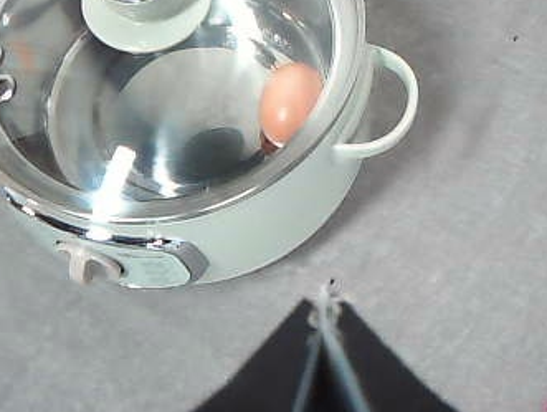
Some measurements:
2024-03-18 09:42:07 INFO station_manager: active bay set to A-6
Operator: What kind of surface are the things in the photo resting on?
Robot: They are on a plain, speckled grey surface.
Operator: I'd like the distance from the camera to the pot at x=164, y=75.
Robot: approx. 21.8 inches
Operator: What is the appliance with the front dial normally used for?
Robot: It is normally used for heating and cooking food.
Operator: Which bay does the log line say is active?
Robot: Bay A-6
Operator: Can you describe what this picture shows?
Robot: A pale green electric pot with a clear lid and a brown egg inside sits on a grey surface, with the dark tips of a gripper at the bottom edge.
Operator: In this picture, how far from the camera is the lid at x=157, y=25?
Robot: approx. 15.3 inches
